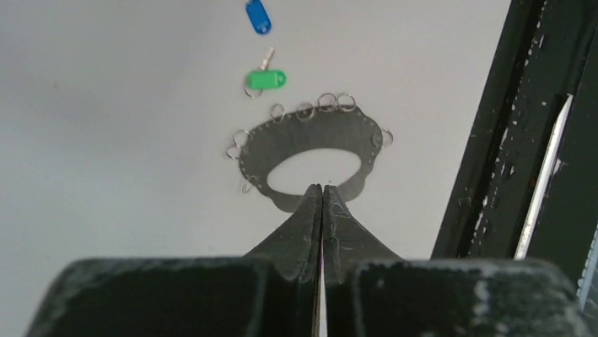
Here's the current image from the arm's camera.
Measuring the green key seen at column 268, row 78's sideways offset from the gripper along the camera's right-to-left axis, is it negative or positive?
positive
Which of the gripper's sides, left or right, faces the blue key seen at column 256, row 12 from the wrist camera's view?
left
